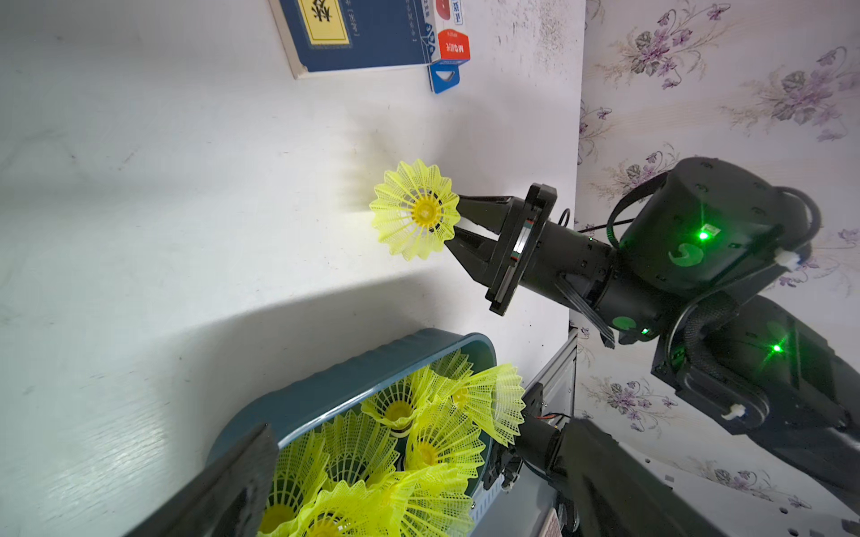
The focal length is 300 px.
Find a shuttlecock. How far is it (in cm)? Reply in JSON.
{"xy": [413, 207], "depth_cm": 22.2}
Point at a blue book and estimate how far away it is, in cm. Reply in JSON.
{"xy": [336, 34], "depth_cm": 19.3}
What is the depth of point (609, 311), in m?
0.22
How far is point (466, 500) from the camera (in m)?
0.24
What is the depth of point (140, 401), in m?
0.15
